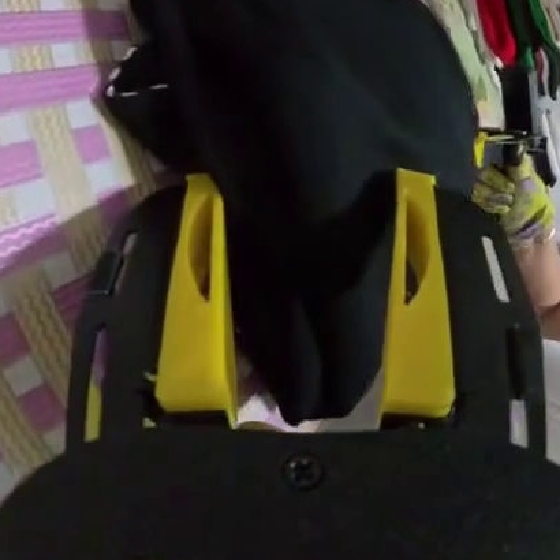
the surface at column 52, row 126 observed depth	4.3 in
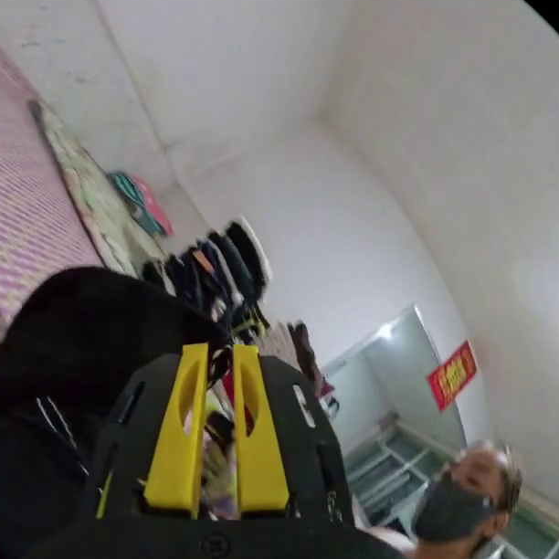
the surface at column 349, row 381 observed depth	131.9 in
